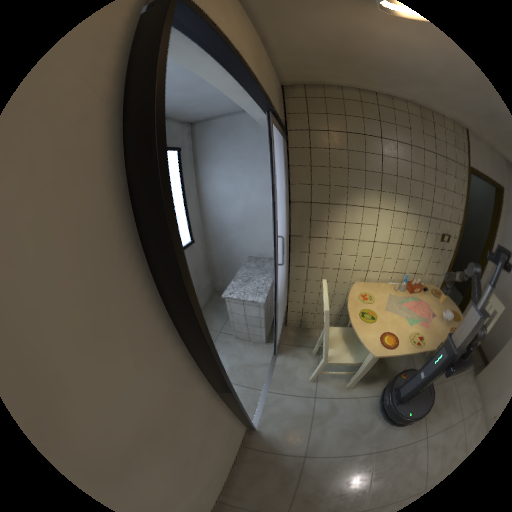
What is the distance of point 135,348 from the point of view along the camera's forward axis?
205 millimetres

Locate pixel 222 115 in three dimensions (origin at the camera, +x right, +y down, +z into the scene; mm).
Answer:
(-389, -1629, 1562)

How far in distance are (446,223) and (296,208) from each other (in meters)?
1.571

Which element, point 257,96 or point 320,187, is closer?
point 257,96

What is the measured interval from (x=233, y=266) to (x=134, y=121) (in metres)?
2.356

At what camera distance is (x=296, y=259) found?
1603 millimetres

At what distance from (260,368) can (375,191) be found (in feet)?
6.374

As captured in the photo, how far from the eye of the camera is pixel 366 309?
3.813 feet

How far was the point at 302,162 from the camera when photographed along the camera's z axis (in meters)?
1.208

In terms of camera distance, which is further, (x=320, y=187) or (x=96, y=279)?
(x=320, y=187)

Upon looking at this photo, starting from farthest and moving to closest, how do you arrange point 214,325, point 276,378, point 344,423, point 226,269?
1. point 226,269
2. point 214,325
3. point 276,378
4. point 344,423

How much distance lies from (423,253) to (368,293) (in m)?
0.750

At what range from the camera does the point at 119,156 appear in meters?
0.160

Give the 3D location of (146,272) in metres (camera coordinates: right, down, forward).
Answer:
(-0.172, 0.026, 0.240)

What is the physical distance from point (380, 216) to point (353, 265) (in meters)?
0.517

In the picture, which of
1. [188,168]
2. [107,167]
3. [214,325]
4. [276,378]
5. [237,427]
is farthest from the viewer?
[214,325]

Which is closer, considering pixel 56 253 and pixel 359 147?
pixel 56 253

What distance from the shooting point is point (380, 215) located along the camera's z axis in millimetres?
1196

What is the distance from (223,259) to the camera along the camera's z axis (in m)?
2.462

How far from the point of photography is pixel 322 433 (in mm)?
837

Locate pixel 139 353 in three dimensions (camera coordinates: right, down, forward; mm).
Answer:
(-189, 159, 211)

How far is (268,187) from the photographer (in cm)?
185.0

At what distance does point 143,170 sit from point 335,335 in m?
1.637
